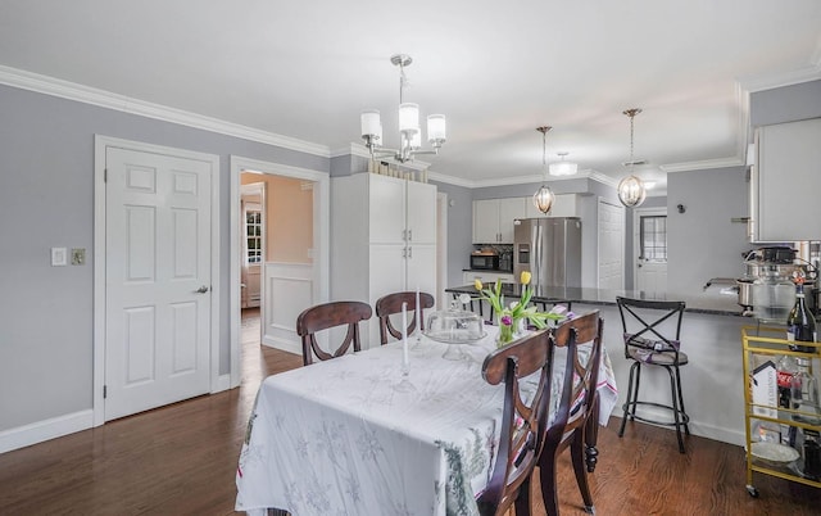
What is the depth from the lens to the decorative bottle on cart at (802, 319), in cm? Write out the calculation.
Opposite edges: (802, 278), (802, 351)
Actual size across the view ≈ 37.5 cm
Apparent size = 351 − 278 = 73 px
Focal length ≈ 430 px
Distance from the camera = focal length × actual size / apparent size = 430 × 37.5 / 73 = 220.9 cm
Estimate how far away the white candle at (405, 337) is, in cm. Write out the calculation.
Opposite edges: (404, 302), (405, 373)
Actual size across the view ≈ 29.2 cm
Apparent size = √((405 − 404)² + (373 − 302)²) = 71 px
Distance from the camera = focal length × actual size / apparent size = 430 × 29.2 / 71 = 176.8 cm
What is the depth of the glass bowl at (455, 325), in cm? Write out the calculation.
Opposite edges: (425, 327), (483, 327)
Actual size across the view ≈ 28.5 cm
Apparent size = 483 − 425 = 58 px
Distance from the camera = focal length × actual size / apparent size = 430 × 28.5 / 58 = 211.3 cm
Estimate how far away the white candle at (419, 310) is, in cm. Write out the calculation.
Opposite edges: (417, 288), (419, 341)
Actual size across the view ≈ 29.5 cm
Apparent size = √((419 − 417)² + (341 − 288)²) = 53 px
Distance from the camera = focal length × actual size / apparent size = 430 × 29.5 / 53 = 239.3 cm
